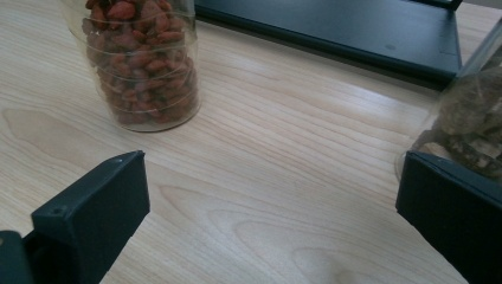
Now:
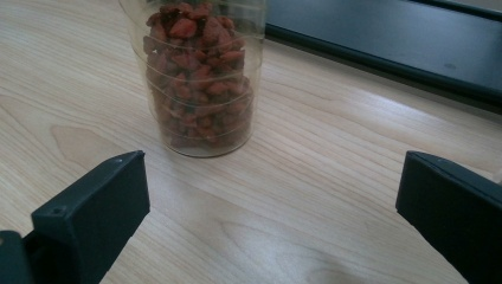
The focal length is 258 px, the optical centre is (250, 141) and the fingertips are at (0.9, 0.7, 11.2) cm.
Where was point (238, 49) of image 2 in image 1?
[177, 30]
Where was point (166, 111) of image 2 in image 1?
[108, 88]
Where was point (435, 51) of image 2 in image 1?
[377, 34]
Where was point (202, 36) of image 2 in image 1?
[140, 17]
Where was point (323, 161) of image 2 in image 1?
[263, 132]
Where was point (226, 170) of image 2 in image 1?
[170, 143]
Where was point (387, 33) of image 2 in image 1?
[337, 19]
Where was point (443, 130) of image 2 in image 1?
[379, 104]
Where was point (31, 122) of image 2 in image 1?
out of view
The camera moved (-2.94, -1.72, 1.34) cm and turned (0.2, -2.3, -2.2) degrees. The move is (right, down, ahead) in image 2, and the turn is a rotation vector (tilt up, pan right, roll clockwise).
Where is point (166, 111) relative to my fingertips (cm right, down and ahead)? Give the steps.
Same point in image 1: (108, 88)
Lens distortion: small
Corrected for the turn = (108, 88) rotated by (-0.2, 2.3, 2.2) degrees = (123, 85)
Disparity in x = 123 - 166 = -43 px
Pixels from centre = 123 - 250 = -127 px
Depth = (focal length * move right - pixels from centre * move ahead) / disparity = (258 * (-2.94) - (-127) * 1.34) / (-43) = (-758.52 - (-170.18)) / (-43) = -588.34 / (-43) = 13.7 cm
Right of the camera = (x - centre x) * depth / focal length = (166 - 250) * 13.7 / 258 = -4.5 cm
Down from the camera = (y - centre y) * depth / focal length = (111 - 141) * 13.7 / 258 = -1.6 cm
From the fingertips = (right, down, depth) - fingertips = (-4.5, -1.6, 13.7) - (0.9, 0.7, 11.2) = (-5.4, -2.3, 2.5) cm
If I closed now, would that point be between the fingertips? no
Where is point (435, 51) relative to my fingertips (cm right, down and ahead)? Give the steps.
Same point in image 1: (377, 34)
Lens distortion: small
Corrected for the turn = (377, 34) rotated by (-0.2, 2.3, 2.2) degrees = (394, 38)
Disparity in x = 394 - 435 = -41 px
Pixels from centre = 394 - 250 = 144 px
Depth = (focal length * move right - pixels from centre * move ahead) / disparity = (258 * (-2.94) - 144 * 1.34) / (-41) = (-758.52 - 192.96) / (-41) = -951.48 / (-41) = 23.2 cm
Right of the camera: about 16.8 cm
Down from the camera: about -8.2 cm
From the fingertips = (right, down, depth) - fingertips = (16.8, -8.2, 23.2) - (0.9, 0.7, 11.2) = (15.9, -8.9, 12.0) cm
If I closed now, would that point be between the fingertips? no
